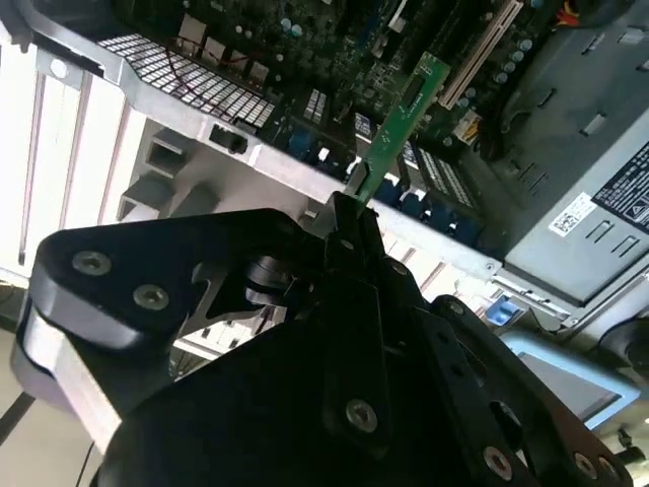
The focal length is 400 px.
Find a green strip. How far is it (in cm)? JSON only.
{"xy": [431, 71], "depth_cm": 14.6}
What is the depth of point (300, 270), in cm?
11.3
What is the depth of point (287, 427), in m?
0.065
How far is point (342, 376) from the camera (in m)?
0.071
